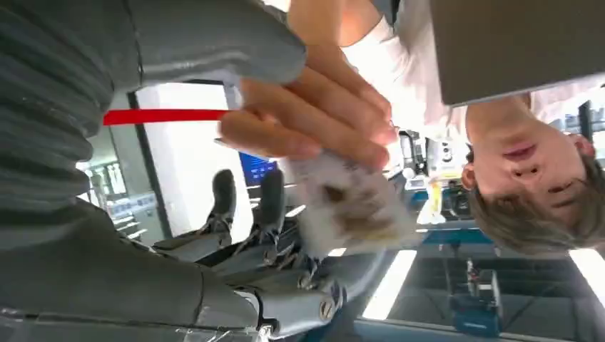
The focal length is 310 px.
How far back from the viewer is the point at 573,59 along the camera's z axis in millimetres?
179

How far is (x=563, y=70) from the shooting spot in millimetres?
181

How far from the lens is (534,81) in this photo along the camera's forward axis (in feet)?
0.618

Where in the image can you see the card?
[349,206]
